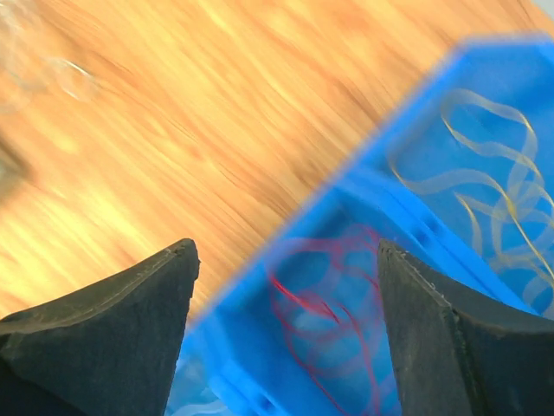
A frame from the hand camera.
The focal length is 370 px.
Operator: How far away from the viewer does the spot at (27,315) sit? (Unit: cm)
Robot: 8.0cm.
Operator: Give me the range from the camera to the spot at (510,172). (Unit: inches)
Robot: 12.9in.
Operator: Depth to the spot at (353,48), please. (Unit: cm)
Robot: 34.9cm.
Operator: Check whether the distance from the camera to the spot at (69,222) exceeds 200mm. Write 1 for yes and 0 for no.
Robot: 1
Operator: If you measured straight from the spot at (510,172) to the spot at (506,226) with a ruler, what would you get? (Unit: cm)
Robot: 5.1cm.
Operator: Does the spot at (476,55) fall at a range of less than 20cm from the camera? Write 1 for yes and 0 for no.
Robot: 0
